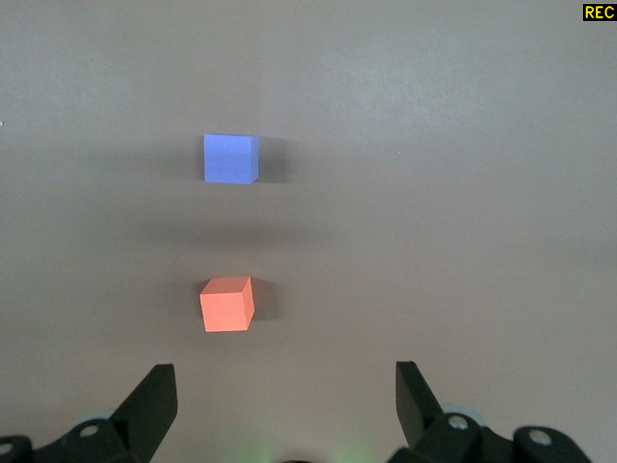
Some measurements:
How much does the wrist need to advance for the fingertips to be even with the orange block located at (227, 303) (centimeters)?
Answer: 36 centimeters
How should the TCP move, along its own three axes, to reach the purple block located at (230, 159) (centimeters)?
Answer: Left 9 centimeters, up 12 centimeters, forward 32 centimeters
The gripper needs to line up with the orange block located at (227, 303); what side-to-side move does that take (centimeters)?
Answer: Left 10 centimeters
